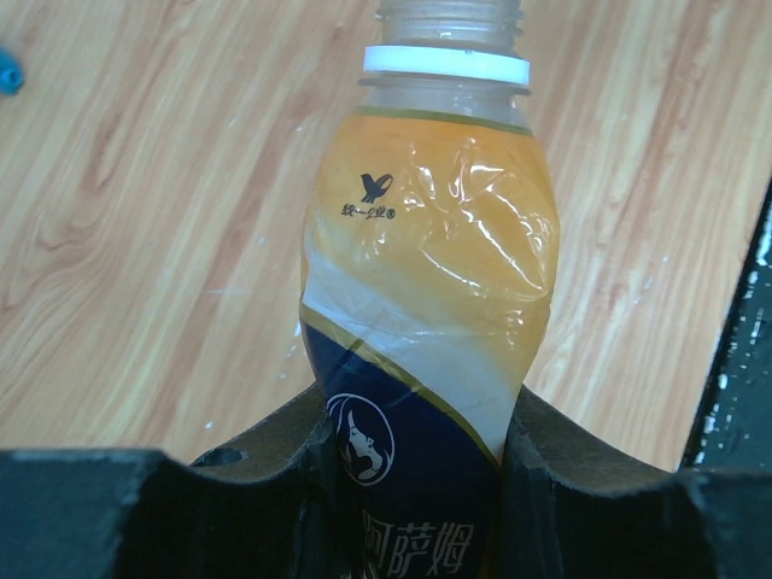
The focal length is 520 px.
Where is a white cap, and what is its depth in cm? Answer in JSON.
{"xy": [386, 59], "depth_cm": 8.5}
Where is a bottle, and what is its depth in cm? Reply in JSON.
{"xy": [433, 220], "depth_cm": 7.8}
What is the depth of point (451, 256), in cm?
7.7
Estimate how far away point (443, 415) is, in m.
0.081
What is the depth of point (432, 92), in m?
0.084
